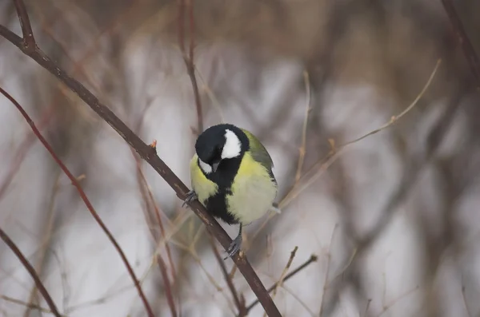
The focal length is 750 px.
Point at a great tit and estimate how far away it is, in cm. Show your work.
Position in the image: (232, 176)
Edges: (218, 125), (240, 247)
Size in the image = √((240 − 218)² + (247 − 125)²) = 124 px
True size ≈ 8.7 cm
Distance = focal length × true size ÷ size in the image = 750 × 8.7 ÷ 124 = 52.6 cm
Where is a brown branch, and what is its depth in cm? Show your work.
Position in the image: (286, 279)
Edges: (246, 309), (316, 255)
Size in the image = √((316 − 246)² + (309 − 255)²) = 88 px
True size ≈ 5.2 cm
Distance = focal length × true size ÷ size in the image = 750 × 5.2 ÷ 88 = 44.3 cm
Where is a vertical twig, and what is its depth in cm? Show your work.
Position in the image: (304, 128)
Edges: (298, 181), (307, 72)
Size in the image = √((307 − 298)² + (181 − 72)²) = 109 px
True size ≈ 7.6 cm
Distance = focal length × true size ÷ size in the image = 750 × 7.6 ÷ 109 = 52.3 cm
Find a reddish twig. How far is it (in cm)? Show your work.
Position in the image: (228, 280)
Edges: (209, 234), (244, 315)
Size in the image = √((244 − 209)² + (315 − 234)²) = 88 px
True size ≈ 5.5 cm
Distance = focal length × true size ÷ size in the image = 750 × 5.5 ÷ 88 = 46.9 cm
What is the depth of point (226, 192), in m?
0.525
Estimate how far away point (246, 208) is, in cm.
53.5
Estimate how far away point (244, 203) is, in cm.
53.1
